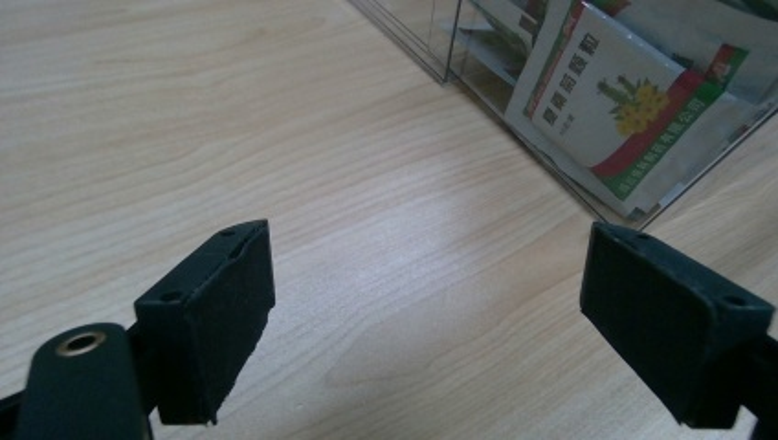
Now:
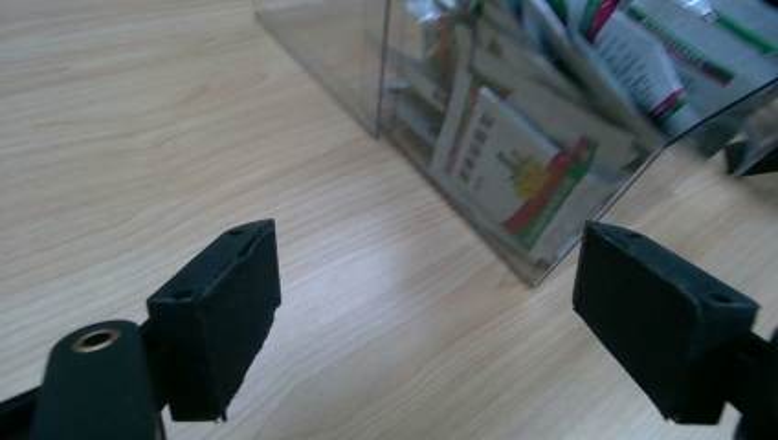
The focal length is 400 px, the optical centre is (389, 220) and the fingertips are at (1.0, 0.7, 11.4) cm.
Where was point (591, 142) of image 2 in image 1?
[736, 51]
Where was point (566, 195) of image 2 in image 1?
[688, 124]
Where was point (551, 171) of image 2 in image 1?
[671, 96]
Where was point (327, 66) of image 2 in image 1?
[389, 13]
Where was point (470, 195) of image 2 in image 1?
[555, 139]
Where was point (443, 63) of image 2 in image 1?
out of view
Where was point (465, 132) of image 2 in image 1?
[556, 63]
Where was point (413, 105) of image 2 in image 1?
[488, 46]
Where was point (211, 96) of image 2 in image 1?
[269, 39]
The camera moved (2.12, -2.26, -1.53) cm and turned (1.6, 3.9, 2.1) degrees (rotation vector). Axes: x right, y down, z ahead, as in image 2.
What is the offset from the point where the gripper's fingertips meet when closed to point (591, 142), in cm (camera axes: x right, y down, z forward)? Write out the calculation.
In image 1: (736, 51)
Lens distortion: small
Corrected for the turn = (736, 51) rotated by (-1.6, -3.9, -2.1) degrees = (682, 61)
Shift in x = 682 - 591 = 91 px
Pixels from centre = 682 - 389 = 293 px
Depth = (focal length * move right - pixels from centre * move ahead) / shift = (400 * 2.12 - 293 * (-1.53)) / 91 = (848 - (-448.29)) / 91 = 1296.29 / 91 = 14.2 cm
Right of the camera = (x - centre x) * depth / focal length = (591 - 389) * 14.2 / 400 = 7.2 cm
Down from the camera = (y - centre y) * depth / focal length = (142 - 220) * 14.2 / 400 = -2.8 cm
Offset = (right, down, depth) - fingertips = (7.2, -2.8, 14.2) - (1.0, 0.7, 11.4) = (6.2, -3.5, 2.8) cm
Between the fingers? no
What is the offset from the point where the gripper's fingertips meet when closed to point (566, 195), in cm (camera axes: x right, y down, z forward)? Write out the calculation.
In image 1: (688, 124)
Lens distortion: small
Corrected for the turn = (688, 124) rotated by (-1.6, -3.9, -2.1) degrees = (643, 130)
Shift in x = 643 - 566 = 77 px
Pixels from centre = 643 - 389 = 254 px
Depth = (focal length * move right - pixels from centre * move ahead) / shift = (400 * 2.12 - 254 * (-1.53)) / 77 = (848 - (-388.62)) / 77 = 1236.62 / 77 = 16.1 cm
Right of the camera = (x - centre x) * depth / focal length = (566 - 389) * 16.1 / 400 = 7.1 cm
Down from the camera = (y - centre y) * depth / focal length = (195 - 220) * 16.1 / 400 = -1.0 cm
Offset = (right, down, depth) - fingertips = (7.1, -1.0, 16.1) - (1.0, 0.7, 11.4) = (6.1, -1.7, 4.7) cm
Between the fingers? no
